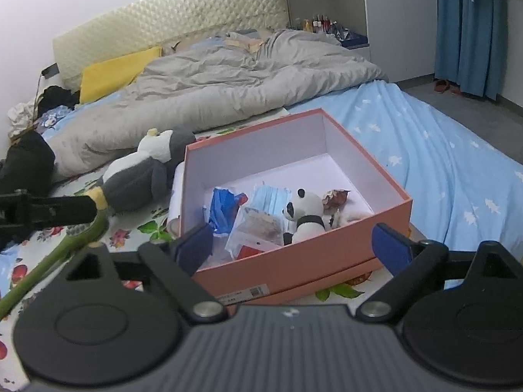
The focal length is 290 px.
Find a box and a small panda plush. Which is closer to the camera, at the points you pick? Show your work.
Box: pixel (306, 150), depth: about 64.9 cm
Small panda plush: pixel (306, 209), depth: about 42.5 cm
Compare the depths: 42.5 < 64.9
Closer to the camera: small panda plush
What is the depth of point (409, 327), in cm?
4.8
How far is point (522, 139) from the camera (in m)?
1.446
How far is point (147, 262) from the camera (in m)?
0.071
